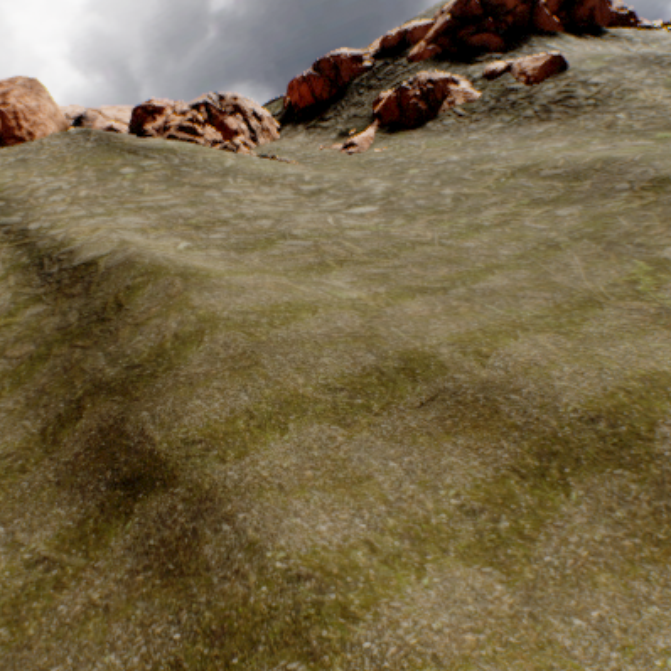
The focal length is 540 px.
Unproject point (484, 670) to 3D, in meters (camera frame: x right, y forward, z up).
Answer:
(1.64, 6.17, -3.76)

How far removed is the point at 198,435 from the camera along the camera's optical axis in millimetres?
9344

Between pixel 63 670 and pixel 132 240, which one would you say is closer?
pixel 63 670

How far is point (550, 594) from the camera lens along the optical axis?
7.35 meters

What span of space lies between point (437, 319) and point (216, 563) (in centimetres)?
832

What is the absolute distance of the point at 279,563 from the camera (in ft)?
23.2

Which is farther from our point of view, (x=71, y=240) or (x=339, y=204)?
(x=339, y=204)

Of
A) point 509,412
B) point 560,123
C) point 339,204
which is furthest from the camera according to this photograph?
point 560,123

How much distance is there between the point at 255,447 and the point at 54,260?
40.5 feet

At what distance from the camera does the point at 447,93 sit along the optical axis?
128ft

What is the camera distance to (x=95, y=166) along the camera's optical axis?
96.4ft

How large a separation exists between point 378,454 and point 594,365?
16.7 feet

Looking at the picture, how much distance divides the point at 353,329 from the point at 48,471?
7.18 meters

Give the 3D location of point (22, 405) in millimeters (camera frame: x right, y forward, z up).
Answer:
(-7178, 11552, -1604)

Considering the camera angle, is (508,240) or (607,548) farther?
(508,240)

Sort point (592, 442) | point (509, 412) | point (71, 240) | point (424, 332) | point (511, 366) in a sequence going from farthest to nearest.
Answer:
point (71, 240) → point (424, 332) → point (511, 366) → point (509, 412) → point (592, 442)

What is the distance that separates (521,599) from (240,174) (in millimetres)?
26620

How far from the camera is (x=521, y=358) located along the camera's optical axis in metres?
11.7

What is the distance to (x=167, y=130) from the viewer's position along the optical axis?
37.3m

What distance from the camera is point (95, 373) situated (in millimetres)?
11566

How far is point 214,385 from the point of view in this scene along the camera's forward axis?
10473 mm

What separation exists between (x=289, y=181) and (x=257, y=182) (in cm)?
175

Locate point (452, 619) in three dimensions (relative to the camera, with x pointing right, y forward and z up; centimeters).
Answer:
(141, 676, -351)
